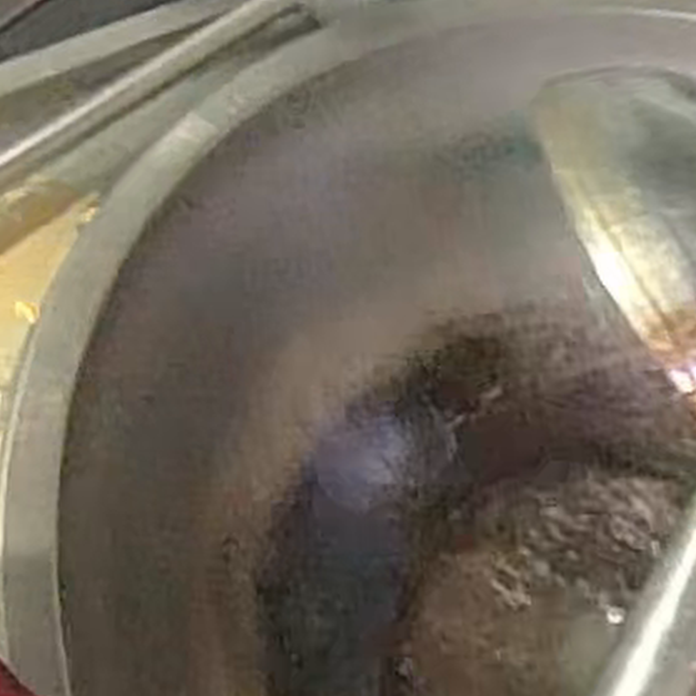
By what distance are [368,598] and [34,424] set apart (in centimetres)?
35.1

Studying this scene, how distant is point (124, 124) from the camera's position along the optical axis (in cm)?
81.6

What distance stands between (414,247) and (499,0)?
0.648 ft

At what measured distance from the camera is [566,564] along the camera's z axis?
3.247 ft

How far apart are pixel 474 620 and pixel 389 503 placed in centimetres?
10.2

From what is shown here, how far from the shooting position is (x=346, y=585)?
932mm

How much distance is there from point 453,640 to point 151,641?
25.0 cm

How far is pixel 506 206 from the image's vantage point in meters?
0.978

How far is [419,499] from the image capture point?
0.975 m

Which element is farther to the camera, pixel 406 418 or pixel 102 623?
pixel 406 418

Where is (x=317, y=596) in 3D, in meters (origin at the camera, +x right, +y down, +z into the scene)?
(-0.025, 0.180, 0.922)

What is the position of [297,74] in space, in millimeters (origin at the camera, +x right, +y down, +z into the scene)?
(-35, -193, 850)

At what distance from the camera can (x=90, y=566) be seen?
768 mm

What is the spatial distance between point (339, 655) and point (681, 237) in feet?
1.708

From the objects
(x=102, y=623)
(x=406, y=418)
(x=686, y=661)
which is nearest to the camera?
(x=686, y=661)

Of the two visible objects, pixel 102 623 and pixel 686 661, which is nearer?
pixel 686 661

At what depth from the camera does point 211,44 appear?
0.856 m

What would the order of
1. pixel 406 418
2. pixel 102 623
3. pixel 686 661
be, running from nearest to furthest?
pixel 686 661 < pixel 102 623 < pixel 406 418

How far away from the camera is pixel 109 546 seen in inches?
30.49

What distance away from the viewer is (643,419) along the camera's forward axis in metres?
1.035

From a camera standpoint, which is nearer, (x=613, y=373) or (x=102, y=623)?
(x=102, y=623)

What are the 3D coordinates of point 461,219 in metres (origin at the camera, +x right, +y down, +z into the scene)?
(0.086, -0.101, 0.970)

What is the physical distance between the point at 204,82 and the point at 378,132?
13.4 cm
